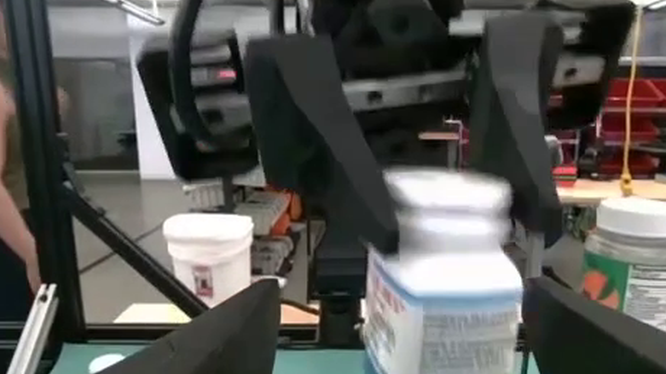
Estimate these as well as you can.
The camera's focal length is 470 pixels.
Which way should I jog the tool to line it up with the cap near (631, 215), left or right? Right.
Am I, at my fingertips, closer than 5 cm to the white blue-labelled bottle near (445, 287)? Yes.
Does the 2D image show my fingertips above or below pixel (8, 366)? Above.
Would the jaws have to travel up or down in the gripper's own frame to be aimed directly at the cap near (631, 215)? Down.
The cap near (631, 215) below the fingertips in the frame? No.
